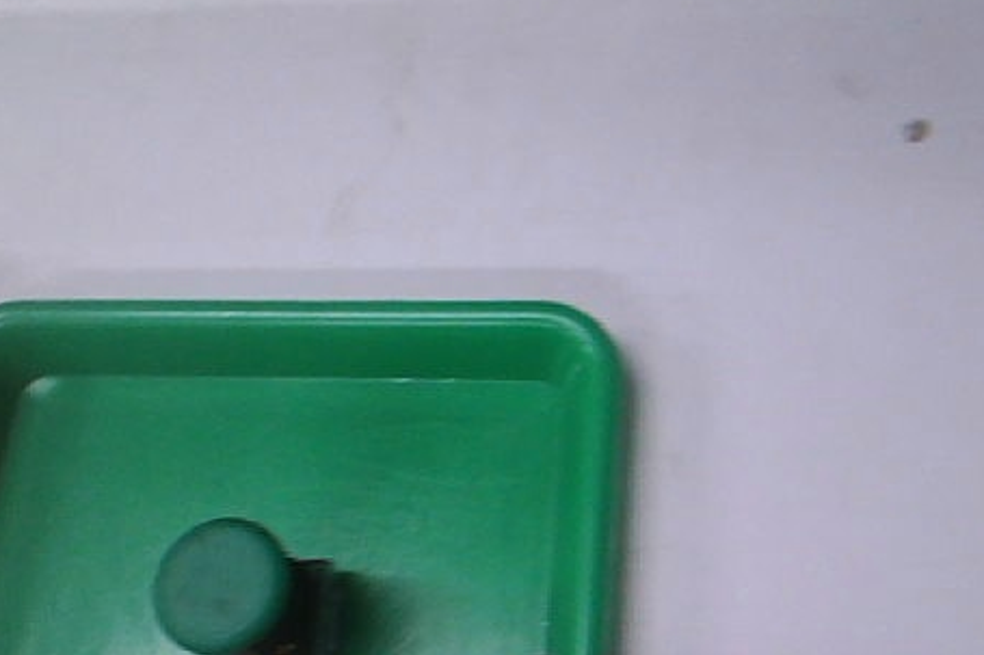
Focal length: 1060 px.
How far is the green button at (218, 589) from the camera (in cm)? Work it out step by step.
Actual span ≈ 3.8 cm
Opposite edges: (171, 636), (271, 537)
Span in pixels = √((271 - 171)² + (636 - 537)²) = 141 px
Depth = focal length · actual span / span in pixels = 1060 · 3.8 / 141 = 28.6 cm
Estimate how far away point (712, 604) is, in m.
0.353
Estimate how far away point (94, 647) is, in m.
0.374
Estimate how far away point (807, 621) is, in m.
0.348
